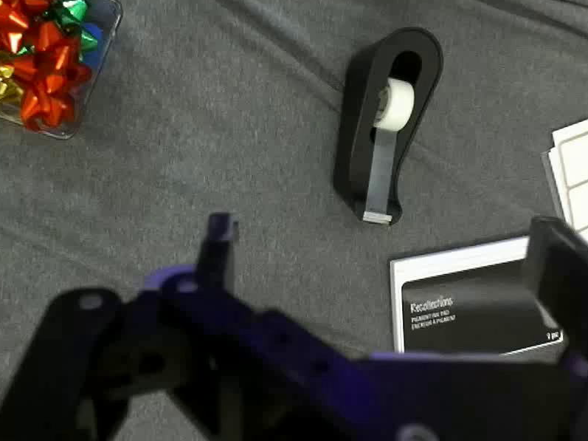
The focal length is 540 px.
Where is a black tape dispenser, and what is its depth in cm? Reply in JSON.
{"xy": [392, 74], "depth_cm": 47.3}
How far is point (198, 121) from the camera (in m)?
0.47
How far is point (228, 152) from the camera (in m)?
0.48
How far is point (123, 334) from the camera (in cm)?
10.7
